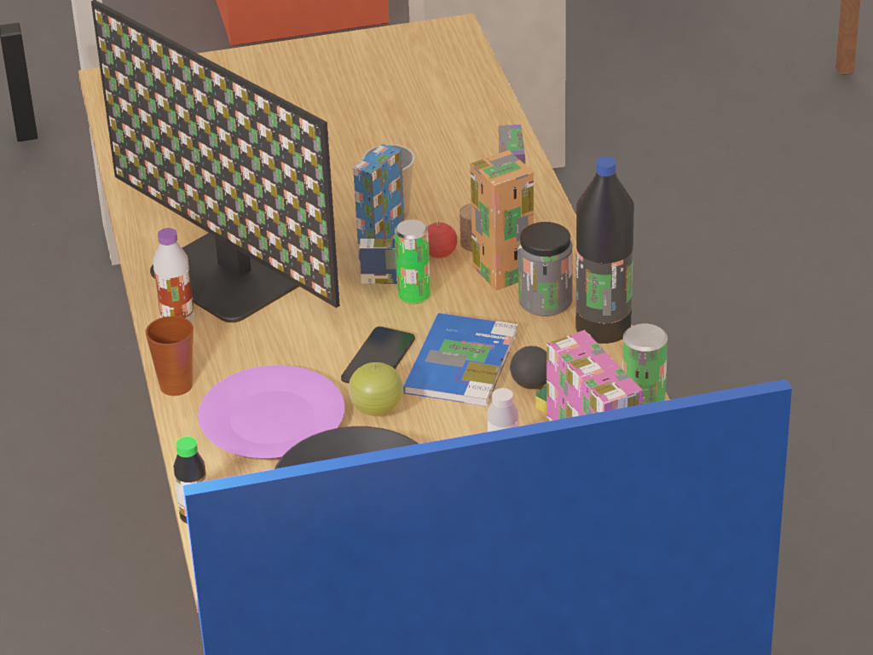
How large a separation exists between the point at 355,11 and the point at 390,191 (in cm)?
193.0

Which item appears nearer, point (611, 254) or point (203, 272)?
point (611, 254)

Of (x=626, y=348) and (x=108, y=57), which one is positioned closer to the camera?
(x=626, y=348)

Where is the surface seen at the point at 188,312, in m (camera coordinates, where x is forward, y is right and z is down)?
(3.730, -0.395, -0.024)

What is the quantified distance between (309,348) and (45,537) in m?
0.840

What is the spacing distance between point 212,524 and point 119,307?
77.14 inches

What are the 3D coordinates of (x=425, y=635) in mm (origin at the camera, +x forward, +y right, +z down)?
(3103, -14, 409)

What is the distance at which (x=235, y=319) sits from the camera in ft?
12.254

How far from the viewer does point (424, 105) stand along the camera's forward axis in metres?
4.247

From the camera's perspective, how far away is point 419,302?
376.1 centimetres

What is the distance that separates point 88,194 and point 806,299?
1585mm

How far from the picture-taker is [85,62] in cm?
462.1

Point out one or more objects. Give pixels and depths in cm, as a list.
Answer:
- can (413, 261): 371.0 cm

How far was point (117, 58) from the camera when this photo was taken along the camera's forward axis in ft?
12.357

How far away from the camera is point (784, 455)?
306.1 centimetres

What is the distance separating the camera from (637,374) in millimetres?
3488

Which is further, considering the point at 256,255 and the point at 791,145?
the point at 791,145

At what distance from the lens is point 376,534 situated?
117.15 inches
